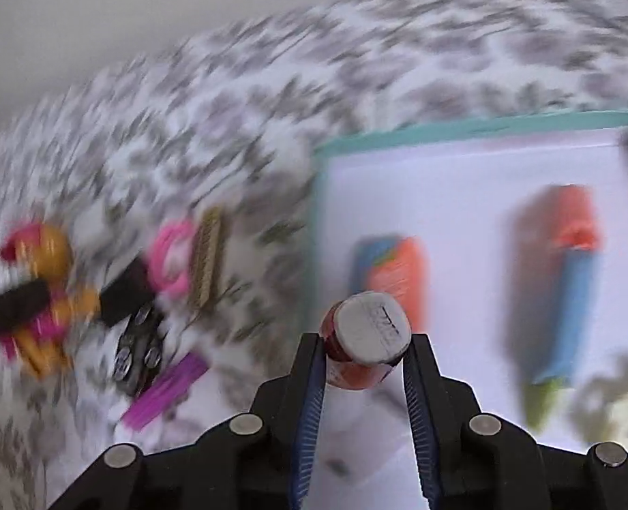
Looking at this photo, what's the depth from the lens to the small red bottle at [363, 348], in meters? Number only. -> 0.112
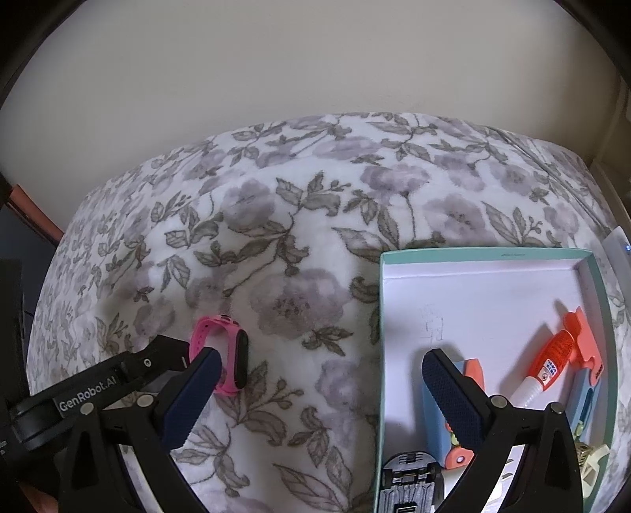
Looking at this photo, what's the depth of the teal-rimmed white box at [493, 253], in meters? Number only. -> 0.148
